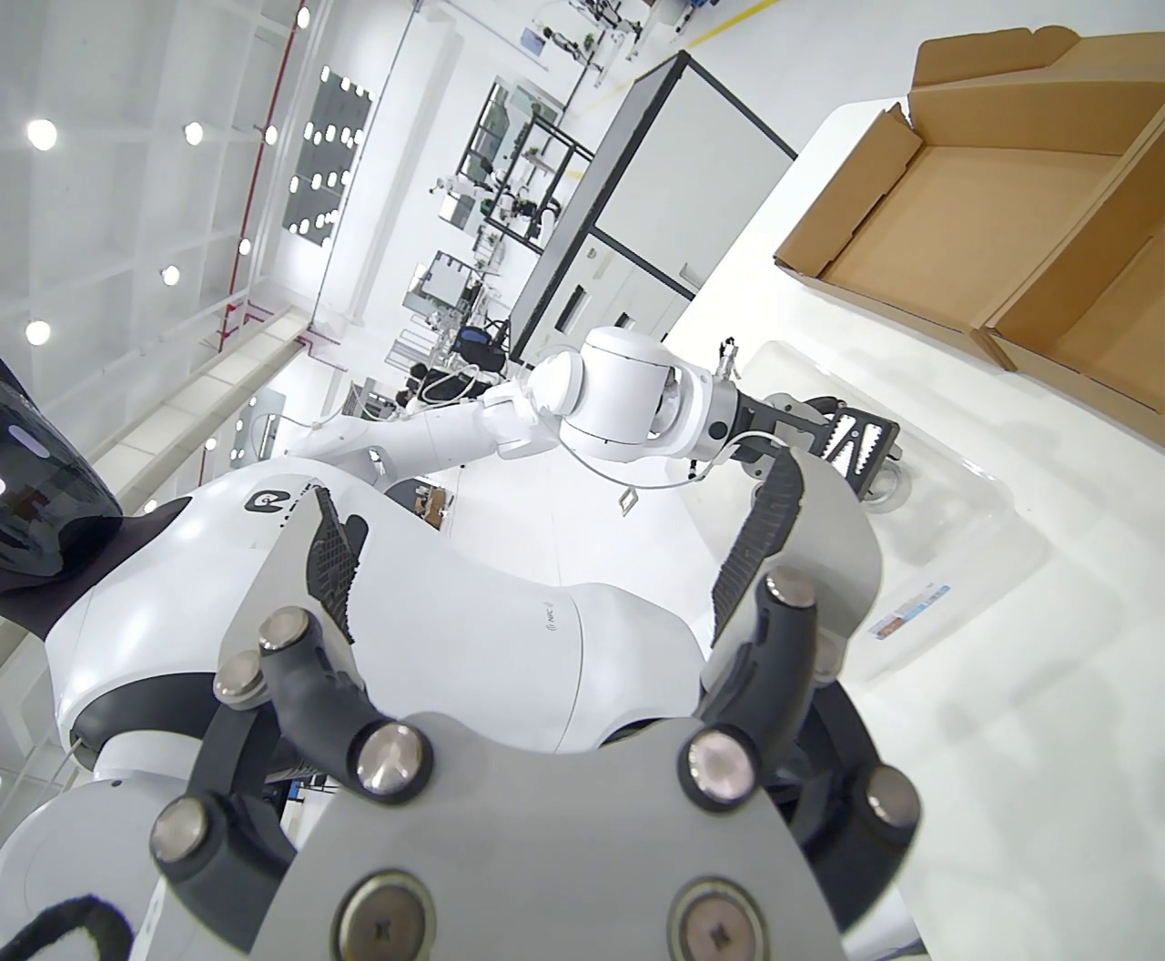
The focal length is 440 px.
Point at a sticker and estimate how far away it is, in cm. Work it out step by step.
Location: (920, 601)
Edge pixels: (875, 636), (944, 585)
Size in the image = √((944 − 875)² + (636 − 585)²) = 86 px
Actual size ≈ 6.8 cm
Distance = focal length × actual size ÷ size in the image = 440 × 6.8 ÷ 86 = 34.8 cm
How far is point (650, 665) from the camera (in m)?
0.480
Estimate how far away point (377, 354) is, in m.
5.638
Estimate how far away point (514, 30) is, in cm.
388.8
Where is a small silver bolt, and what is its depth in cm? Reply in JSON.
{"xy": [179, 829], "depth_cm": 5.8}
